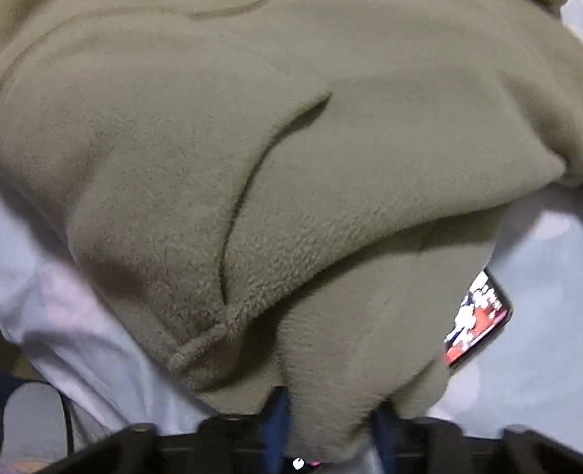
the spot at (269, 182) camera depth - 14.4 centimetres
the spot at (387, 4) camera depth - 29.3 centimetres
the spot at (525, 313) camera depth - 22.0 centimetres
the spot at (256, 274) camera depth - 13.6 centimetres
